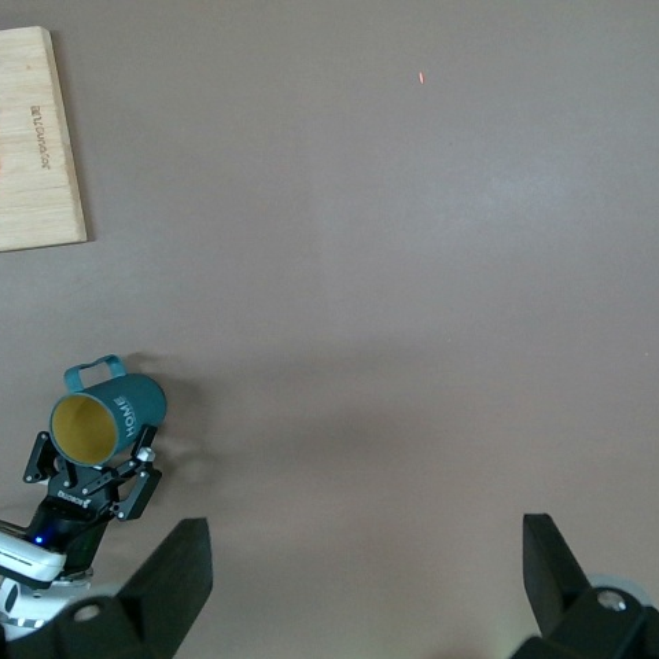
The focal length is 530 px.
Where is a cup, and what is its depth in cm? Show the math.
Position in the image: (95, 422)
Endpoints: (52, 441), (143, 375)
Size in the image = √((143 − 52)² + (441 − 375)²) = 112 px
True size ≈ 11.8 cm
Distance = focal length × true size / size in the image = 530 × 11.8 / 112 = 55.8 cm
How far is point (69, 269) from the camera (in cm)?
63.6
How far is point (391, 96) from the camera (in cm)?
59.6
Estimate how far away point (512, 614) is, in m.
0.678
